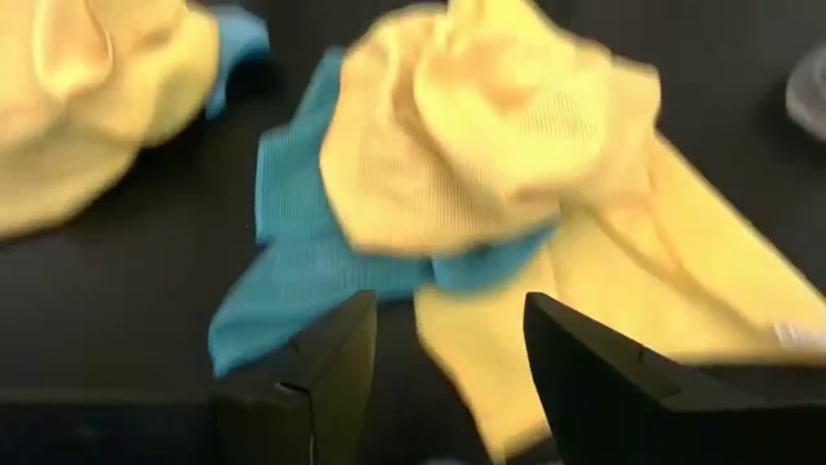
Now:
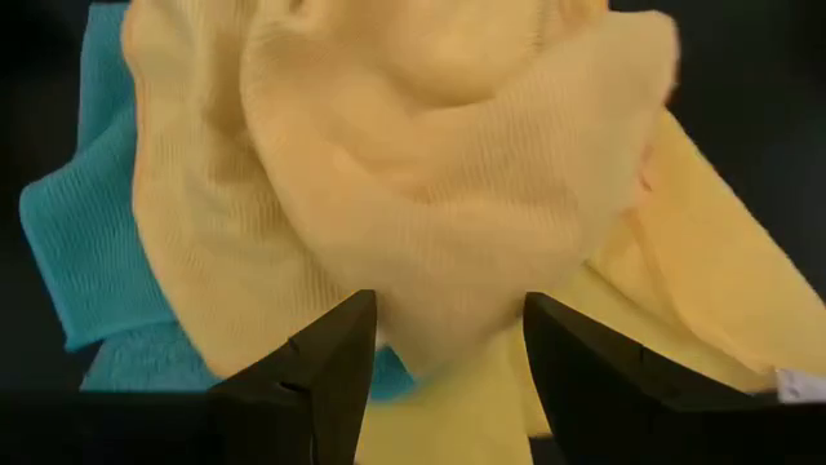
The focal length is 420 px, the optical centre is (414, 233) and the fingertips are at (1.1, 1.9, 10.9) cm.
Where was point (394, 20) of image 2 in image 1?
[496, 61]
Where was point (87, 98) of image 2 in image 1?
[307, 98]
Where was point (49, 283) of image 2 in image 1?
[257, 194]
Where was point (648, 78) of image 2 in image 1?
[639, 103]
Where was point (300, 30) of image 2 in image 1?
[450, 57]
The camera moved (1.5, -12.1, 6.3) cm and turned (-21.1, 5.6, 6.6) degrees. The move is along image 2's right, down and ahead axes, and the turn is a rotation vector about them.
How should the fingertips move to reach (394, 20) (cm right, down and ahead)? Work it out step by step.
In image 1: (496, 61)
Lens distortion: small
Without the rotation = (496, 61) rotated by (21.1, -5.6, -6.6) degrees = (434, -168)
Disparity in y = -168 - 20 = -188 px
Pixels from centre = -168 - 233 = -401 px
Depth = (focal length · move down - pixels from centre · move ahead) / disparity = (420 · (-12.1) - (-401) · 6.3) / (-188) = (-5082 - (-2526.3)) / (-188) = -2555.7 / (-188) = 13.6 cm
Right of the camera = (x - centre x) · depth / focal length = (394 - 414) · 13.6 / 420 = -0.6 cm
Down from the camera = (y - centre y) · depth / focal length = (20 - 233) · 13.6 / 420 = -6.9 cm
From the fingertips = (right, down, depth) - fingertips = (-0.6, -6.9, 13.6) - (1.1, 1.9, 10.9) = (-1.7, -8.8, 2.7) cm
Would the fingertips close on that exact spot? no
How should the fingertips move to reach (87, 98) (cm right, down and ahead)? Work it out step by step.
In image 1: (307, 98)
Lens distortion: small
Without the rotation = (307, 98) rotated by (21.1, -5.6, -6.6) degrees = (203, -94)
Disparity in y = -94 - 98 = -192 px
Pixels from centre = -94 - 233 = -327 px
Depth = (focal length · move down - pixels from centre · move ahead) / disparity = (420 · (-12.1) - (-327) · 6.3) / (-192) = (-5082 - (-2060.1)) / (-192) = -3021.9 / (-192) = 15.7 cm
Right of the camera ≈ -12.4 cm
Down from the camera ≈ -5.1 cm
From the fingertips = (right, down, depth) - fingertips = (-12.4, -5.1, 15.7) - (1.1, 1.9, 10.9) = (-13.5, -7.0, 4.8) cm
Would the fingertips close on that exact spot? no
